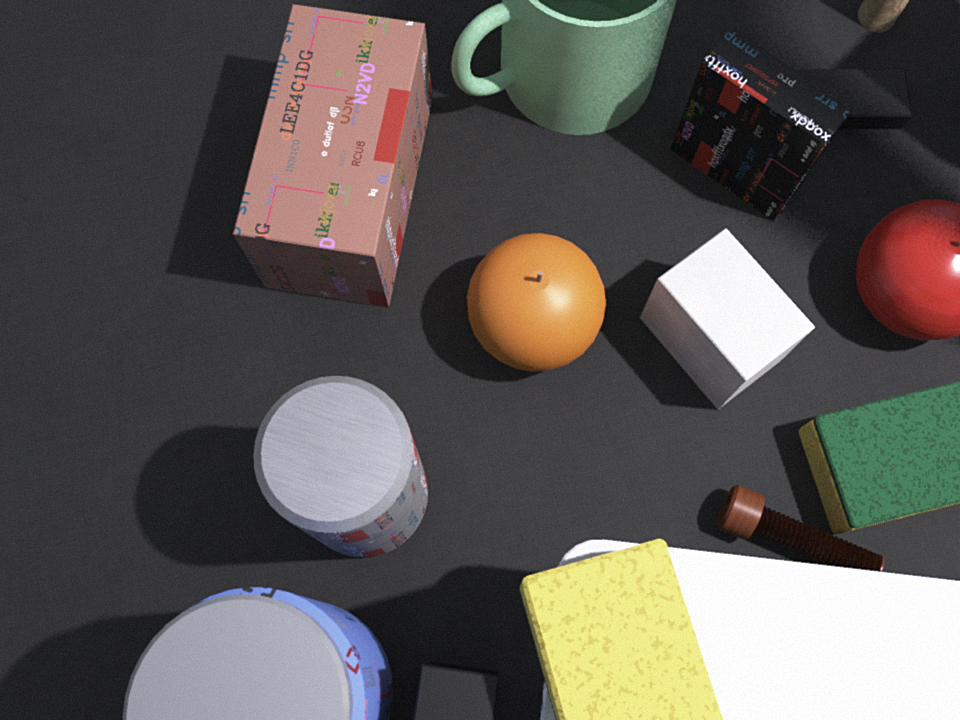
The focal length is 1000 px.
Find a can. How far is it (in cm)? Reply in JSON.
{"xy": [342, 466], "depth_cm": 41.0}
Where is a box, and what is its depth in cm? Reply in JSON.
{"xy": [756, 123], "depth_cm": 50.7}
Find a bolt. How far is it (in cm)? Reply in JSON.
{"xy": [790, 532], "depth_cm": 50.4}
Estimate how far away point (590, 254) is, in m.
0.566
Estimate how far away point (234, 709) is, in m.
0.362
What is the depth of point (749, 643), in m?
0.413
